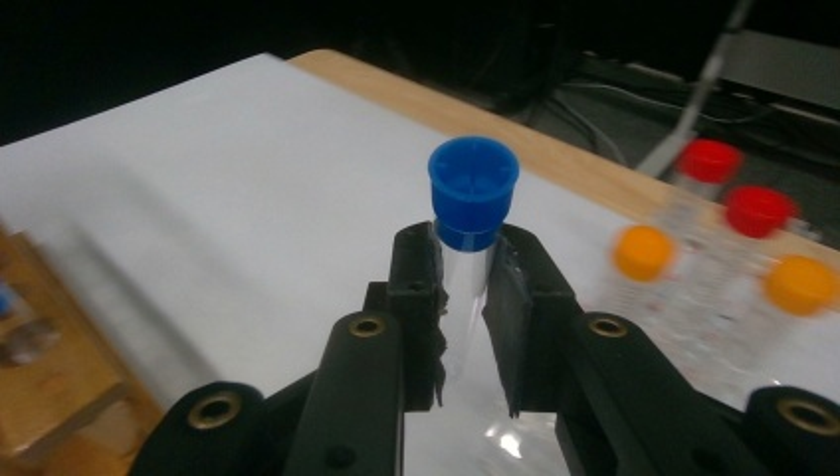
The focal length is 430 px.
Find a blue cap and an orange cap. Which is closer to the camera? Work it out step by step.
Blue cap: pixel (474, 165), depth ≈ 6.7 cm
Orange cap: pixel (642, 252), depth ≈ 15.7 cm
Compare the depths: 6.7 < 15.7
Closer to the camera: blue cap
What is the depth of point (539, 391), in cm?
7.9
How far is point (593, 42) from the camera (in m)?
2.023
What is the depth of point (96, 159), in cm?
41.2
